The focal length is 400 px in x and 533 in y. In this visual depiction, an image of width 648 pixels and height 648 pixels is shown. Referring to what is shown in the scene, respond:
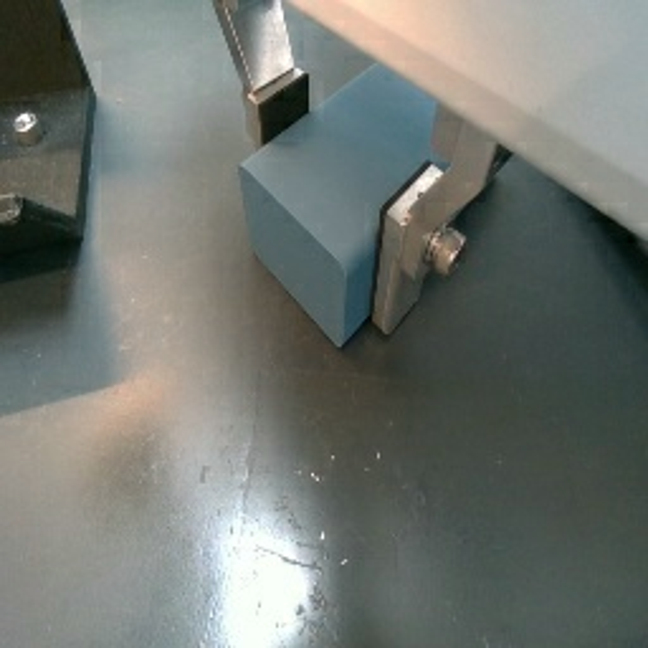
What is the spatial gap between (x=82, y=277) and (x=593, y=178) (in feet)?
0.520

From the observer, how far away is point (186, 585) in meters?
0.104

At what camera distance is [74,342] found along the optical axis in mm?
136

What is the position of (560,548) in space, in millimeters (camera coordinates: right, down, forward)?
(67, 46, 108)

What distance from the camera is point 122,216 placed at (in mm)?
163

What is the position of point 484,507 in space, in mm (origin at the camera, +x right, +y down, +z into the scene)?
(48, 39, 112)

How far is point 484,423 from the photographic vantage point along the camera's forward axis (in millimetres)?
123

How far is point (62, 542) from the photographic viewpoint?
0.355 ft

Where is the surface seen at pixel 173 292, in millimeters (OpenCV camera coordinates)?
(-53, -9, 145)

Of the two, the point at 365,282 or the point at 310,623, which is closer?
the point at 310,623

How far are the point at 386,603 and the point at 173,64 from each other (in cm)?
21.6

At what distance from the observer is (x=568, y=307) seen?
142 mm

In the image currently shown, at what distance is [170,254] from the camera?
0.503ft

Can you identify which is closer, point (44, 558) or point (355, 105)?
point (44, 558)

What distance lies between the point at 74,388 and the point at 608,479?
0.167 m

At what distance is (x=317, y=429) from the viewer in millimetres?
123

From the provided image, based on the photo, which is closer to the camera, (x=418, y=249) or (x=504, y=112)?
(x=504, y=112)

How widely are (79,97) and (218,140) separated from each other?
0.070 metres

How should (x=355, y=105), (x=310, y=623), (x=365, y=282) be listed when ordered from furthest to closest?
1. (x=355, y=105)
2. (x=365, y=282)
3. (x=310, y=623)

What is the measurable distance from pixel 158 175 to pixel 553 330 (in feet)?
0.541

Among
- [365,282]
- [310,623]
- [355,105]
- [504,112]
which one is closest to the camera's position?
[504,112]

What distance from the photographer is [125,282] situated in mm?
148

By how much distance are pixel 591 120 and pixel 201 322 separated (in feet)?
0.386
